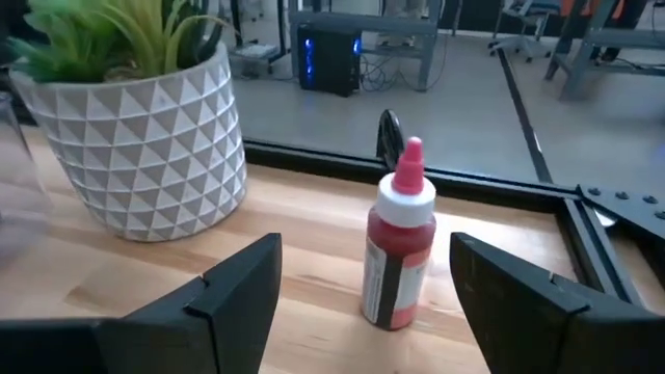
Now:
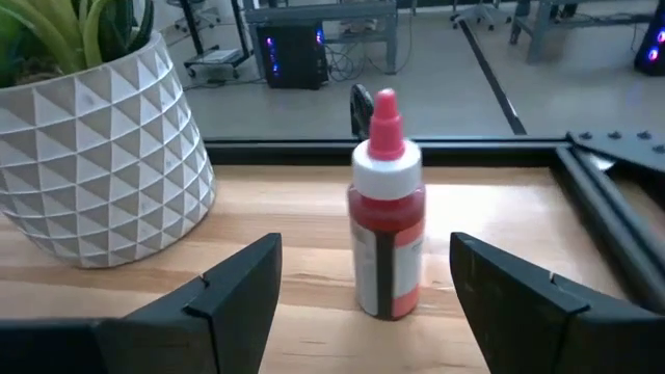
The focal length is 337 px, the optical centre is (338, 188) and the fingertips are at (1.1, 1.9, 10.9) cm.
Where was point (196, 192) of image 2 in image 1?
[231, 188]
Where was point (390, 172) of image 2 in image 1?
[408, 205]
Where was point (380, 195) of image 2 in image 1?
[397, 222]
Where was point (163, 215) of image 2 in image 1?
[201, 204]
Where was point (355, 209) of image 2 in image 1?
[373, 229]
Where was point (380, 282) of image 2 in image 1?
[384, 295]
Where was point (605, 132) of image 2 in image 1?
[614, 191]
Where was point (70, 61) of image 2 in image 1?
[151, 66]
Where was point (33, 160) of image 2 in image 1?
[109, 144]
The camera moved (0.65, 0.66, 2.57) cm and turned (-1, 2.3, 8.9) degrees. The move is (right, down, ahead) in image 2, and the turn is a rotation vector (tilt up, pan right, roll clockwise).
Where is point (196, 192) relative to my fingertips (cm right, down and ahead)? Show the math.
Same point in image 1: (231, 188)
Lens distortion: small
With the camera's turn undone = (231, 188) rotated by (1, -2.3, -8.9) degrees = (217, 200)
Parallax in x = 217 - 196 = 21 px
Pixels from centre = 217 - 338 = -121 px
Depth = (focal length · move right - pixels from centre · move ahead) / parallax = (337 · 0.65 - (-121) · 2.57) / 21 = (219.05 - (-310.97)) / 21 = 530.02 / 21 = 25.2 cm
Right of the camera = (x - centre x) · depth / focal length = (196 - 338) · 25.2 / 337 = -10.6 cm
Down from the camera = (y - centre y) · depth / focal length = (192 - 188) · 25.2 / 337 = 0.3 cm
Offset = (right, down, depth) - fingertips = (-10.6, 0.3, 25.2) - (1.1, 1.9, 10.9) = (-11.7, -1.6, 14.3) cm
Between the fingers? no
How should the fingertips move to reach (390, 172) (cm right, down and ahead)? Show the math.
Same point in image 1: (408, 205)
Lens distortion: small
With the camera's turn undone = (408, 205) rotated by (1, -2.3, -8.9) degrees = (395, 189)
Parallax in y = 189 - 172 = 17 px
Pixels from centre = 189 - 188 = 1 px
Depth = (focal length · move down - pixels from centre · move ahead) / parallax = (337 · 0.66 - 1 · 2.57) / 17 = (222.42 - 2.57) / 17 = 219.85 / 17 = 12.9 cm
Right of the camera = (x - centre x) · depth / focal length = (390 - 338) · 12.9 / 337 = 2.0 cm
Down from the camera = (y - centre y) · depth / focal length = (172 - 188) · 12.9 / 337 = -0.6 cm
Offset = (right, down, depth) - fingertips = (2.0, -0.6, 12.9) - (1.1, 1.9, 10.9) = (0.9, -2.5, 2.0) cm
Between the fingers? no
